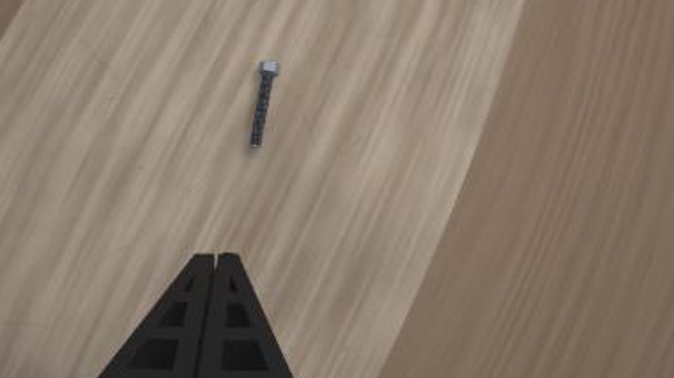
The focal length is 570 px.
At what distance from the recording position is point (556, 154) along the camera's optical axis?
9.73 inches

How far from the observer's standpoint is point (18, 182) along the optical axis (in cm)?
21.1

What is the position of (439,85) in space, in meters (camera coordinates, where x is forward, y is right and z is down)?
(0.242, 0.045, -0.044)

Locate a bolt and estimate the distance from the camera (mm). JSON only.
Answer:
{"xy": [262, 103], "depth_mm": 224}

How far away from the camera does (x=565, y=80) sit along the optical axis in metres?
0.253

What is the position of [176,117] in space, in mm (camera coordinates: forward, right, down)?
(224, -65, -29)

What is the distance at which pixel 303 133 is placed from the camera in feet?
0.758

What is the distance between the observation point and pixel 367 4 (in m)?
0.243

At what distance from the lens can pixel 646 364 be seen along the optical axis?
242 millimetres

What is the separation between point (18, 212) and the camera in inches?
8.24

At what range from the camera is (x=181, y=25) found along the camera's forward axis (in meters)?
0.230
